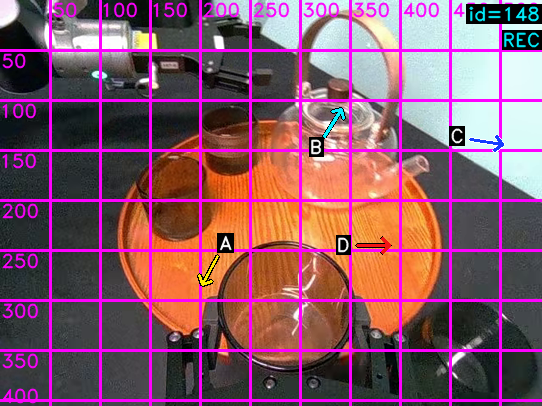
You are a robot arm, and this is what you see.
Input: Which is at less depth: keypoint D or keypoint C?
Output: keypoint D
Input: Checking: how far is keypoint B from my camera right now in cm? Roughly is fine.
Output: 35cm
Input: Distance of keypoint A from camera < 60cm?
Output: yes
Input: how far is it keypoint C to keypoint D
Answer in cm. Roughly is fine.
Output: 23cm
